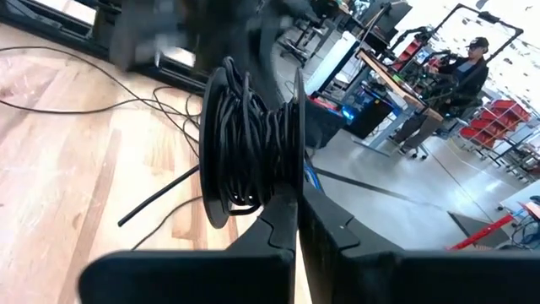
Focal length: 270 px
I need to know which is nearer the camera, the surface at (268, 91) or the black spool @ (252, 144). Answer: the black spool @ (252, 144)
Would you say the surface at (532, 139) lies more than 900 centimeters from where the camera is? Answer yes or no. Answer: no
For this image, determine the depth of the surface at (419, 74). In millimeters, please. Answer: 3322 millimeters
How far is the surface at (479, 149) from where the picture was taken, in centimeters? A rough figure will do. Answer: 511 centimeters
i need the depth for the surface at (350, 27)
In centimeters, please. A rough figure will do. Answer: 422 centimeters
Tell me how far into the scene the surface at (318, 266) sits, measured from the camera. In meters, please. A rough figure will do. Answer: 0.07 meters
